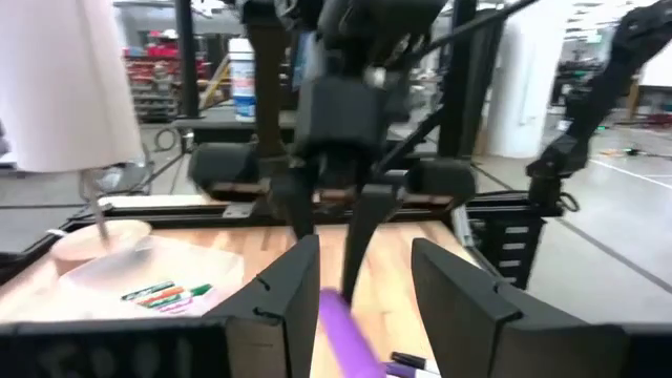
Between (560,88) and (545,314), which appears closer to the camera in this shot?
(545,314)

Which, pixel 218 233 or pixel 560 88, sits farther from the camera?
pixel 560 88

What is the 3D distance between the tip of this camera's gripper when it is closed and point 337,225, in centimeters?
57.2

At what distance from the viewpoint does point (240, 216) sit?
2.195ft

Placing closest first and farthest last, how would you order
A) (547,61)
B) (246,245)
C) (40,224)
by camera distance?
(246,245) → (40,224) → (547,61)

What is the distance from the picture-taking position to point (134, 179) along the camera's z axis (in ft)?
9.703

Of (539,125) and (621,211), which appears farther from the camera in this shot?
(539,125)

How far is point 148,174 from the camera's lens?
10.121 ft

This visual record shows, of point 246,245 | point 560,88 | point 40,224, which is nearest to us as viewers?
point 246,245

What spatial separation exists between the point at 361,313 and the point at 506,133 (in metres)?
3.780

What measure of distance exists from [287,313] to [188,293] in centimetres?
44.7

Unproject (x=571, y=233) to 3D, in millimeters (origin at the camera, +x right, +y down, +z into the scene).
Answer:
(1612, 288, 2334)

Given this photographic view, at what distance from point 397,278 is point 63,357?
0.502 m

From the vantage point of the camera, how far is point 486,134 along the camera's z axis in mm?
3757

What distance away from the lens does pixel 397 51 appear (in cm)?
21.3

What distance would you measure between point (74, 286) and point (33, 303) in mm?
112

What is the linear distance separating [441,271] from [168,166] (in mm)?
3677

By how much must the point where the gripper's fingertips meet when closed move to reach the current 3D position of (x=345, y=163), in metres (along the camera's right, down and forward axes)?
(-0.006, -0.038, 0.112)

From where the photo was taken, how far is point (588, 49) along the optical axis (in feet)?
14.010

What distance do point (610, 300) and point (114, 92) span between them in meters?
2.180

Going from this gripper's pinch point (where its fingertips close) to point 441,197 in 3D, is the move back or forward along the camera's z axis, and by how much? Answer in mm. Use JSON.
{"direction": "forward", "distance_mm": 127}

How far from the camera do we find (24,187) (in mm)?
3014

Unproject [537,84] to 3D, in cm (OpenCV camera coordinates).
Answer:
(201.3, -109.4, 342.7)

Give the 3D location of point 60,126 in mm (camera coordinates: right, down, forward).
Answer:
(-353, -83, 426)

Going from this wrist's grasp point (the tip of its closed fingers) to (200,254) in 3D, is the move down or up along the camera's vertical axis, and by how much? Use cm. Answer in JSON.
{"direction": "down", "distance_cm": 7.3}

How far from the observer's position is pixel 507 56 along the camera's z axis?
3.405m

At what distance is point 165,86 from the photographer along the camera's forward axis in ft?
14.199
